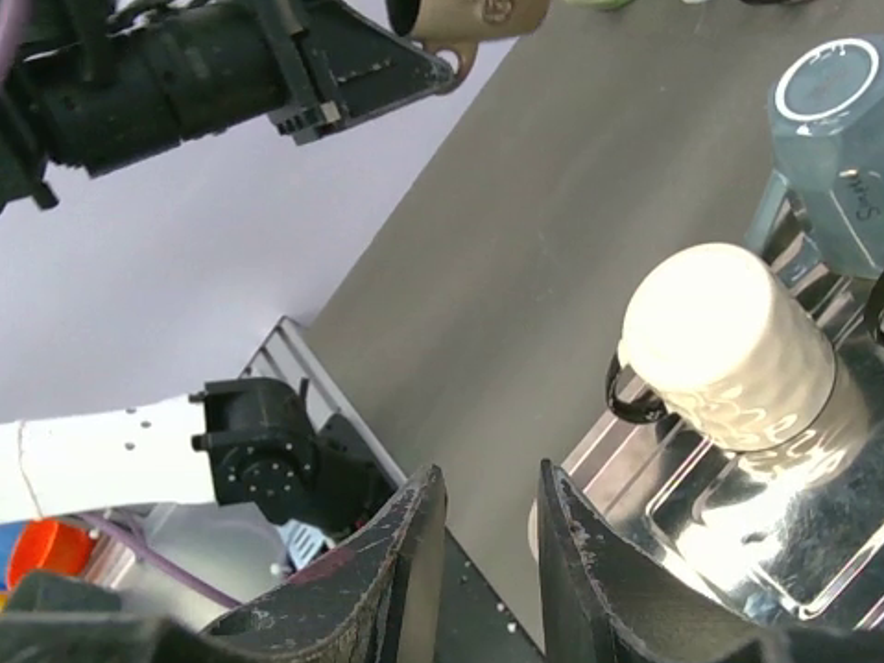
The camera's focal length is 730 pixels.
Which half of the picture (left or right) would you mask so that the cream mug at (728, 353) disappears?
Right
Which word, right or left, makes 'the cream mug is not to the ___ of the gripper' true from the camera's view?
Left
